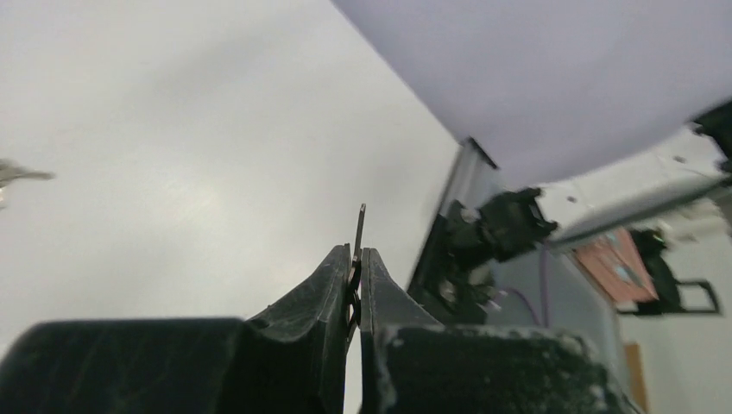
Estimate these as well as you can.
What's nearer the camera in this picture, point (301, 126) or point (646, 344)? Tell me briefly.

Of point (301, 126) and point (646, 344), nearest the camera position is point (301, 126).

How much distance separates the camera from point (394, 245)? Roughly is fine. Tell me briefly.

Seen from the camera, point (394, 245) lies at a depth of 49 centimeters.

What's the camera depth reading for point (375, 307)? Roughly is fine. Tell me briefly.

From the lens, point (375, 307) is about 8 centimeters away.

does point (675, 270) sit further than 90 centimeters away from the lens

Yes.

Compute the norm of the vector from point (375, 307) to point (675, 270). Roughly is fine. Tell me briefly.

distance from point (375, 307) to point (675, 270) is roughly 276 centimeters

What's the depth of point (74, 120) in this frame? Roughly is fine. Tell me briefly.

Point (74, 120) appears at a camera distance of 30 centimeters.

Has point (57, 245) got more than 11 centimeters of space between it and the camera?

Yes.

